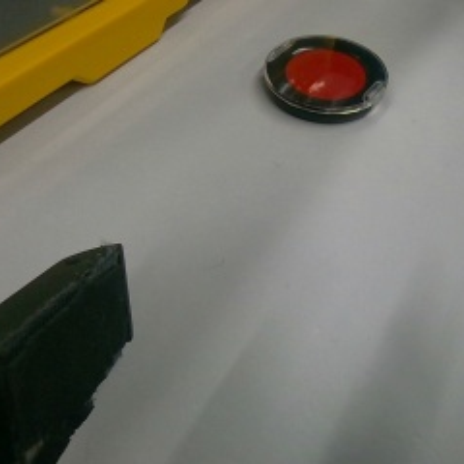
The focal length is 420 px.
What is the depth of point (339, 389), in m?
0.127
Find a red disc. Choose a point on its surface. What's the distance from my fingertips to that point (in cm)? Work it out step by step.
Where the fingertips would meet: at (333, 256), depth ≈ 11.2 cm
Red disc: at (325, 74), depth ≈ 20.5 cm
Ahead = object depth - fingertip depth = 20.5 - 11.2 = 9.3 cm
Right of the fingertips ≈ 0.5 cm
Down from the fingertips ≈ -8.4 cm
Distance = sqrt(ahead^2 + right^2 + down^2) = sqrt(9.3^2 + 0.5^2 + (-8.4)^2) = 12.5 cm
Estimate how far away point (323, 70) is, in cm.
20.7
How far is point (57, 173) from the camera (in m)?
0.170
